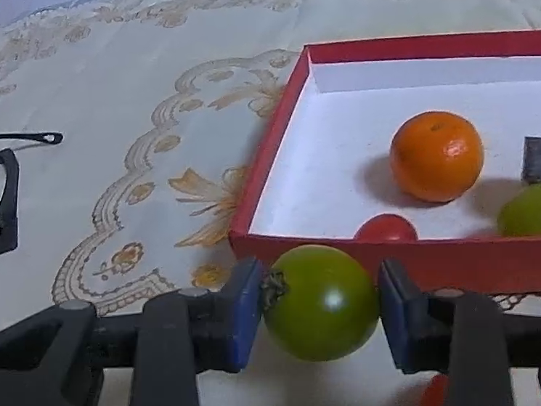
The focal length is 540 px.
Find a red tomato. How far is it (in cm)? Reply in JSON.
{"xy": [388, 226], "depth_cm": 20.7}
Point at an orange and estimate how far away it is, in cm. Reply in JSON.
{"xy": [437, 151], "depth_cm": 23.7}
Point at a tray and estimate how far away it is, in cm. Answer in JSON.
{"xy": [320, 173], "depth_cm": 28.4}
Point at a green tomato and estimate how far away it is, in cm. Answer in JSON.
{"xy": [320, 305], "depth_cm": 13.6}
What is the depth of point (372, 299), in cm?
14.4
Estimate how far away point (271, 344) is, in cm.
19.2
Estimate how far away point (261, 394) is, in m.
0.174
